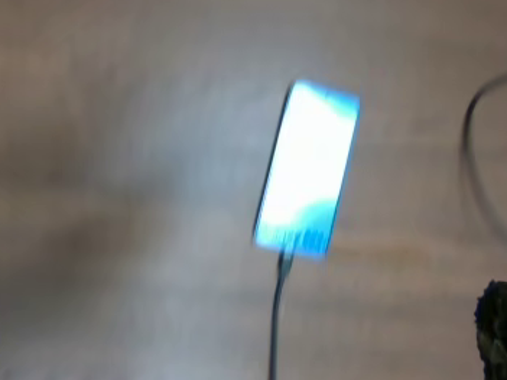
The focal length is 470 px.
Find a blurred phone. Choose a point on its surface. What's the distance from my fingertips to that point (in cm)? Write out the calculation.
Where the fingertips would meet: pixel (217, 310), depth ≈ 9.5 cm
Blurred phone: pixel (308, 166), depth ≈ 46.1 cm
Forward = object depth − fingertip depth = 46.1 − 9.5 = 36.6 cm
Right of the fingertips ≈ 8.5 cm
Down from the fingertips ≈ -1.1 cm
Total distance = √(forward² + right² + down²) = √(36.6² + 8.5² + (-1.1)²) = 37.6 cm
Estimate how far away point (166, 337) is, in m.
0.44
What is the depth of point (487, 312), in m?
0.09
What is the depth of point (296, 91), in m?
0.46
